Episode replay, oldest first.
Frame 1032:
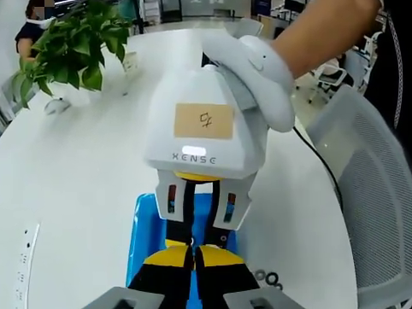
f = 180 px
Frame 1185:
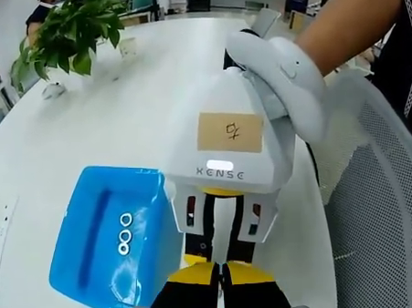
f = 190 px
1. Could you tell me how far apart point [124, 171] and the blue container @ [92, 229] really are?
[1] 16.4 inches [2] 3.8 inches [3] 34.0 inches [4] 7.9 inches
2
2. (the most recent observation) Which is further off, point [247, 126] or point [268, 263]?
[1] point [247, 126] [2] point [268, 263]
2
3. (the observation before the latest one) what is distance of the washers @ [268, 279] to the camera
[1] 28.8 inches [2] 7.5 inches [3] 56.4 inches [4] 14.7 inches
2
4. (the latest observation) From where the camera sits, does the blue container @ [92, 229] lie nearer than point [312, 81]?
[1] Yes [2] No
2
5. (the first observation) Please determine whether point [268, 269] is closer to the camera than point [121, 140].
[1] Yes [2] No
1
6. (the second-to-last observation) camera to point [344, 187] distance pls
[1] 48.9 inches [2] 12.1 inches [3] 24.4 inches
2
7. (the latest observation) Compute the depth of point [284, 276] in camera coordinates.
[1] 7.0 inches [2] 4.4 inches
1
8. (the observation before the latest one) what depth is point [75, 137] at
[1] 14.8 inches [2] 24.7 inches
1
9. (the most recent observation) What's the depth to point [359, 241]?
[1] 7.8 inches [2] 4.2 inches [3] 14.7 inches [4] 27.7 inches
1
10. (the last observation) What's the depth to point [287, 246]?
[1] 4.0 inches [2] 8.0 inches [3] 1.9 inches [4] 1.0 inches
2
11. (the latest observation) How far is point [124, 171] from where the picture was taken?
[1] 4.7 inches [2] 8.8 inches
2
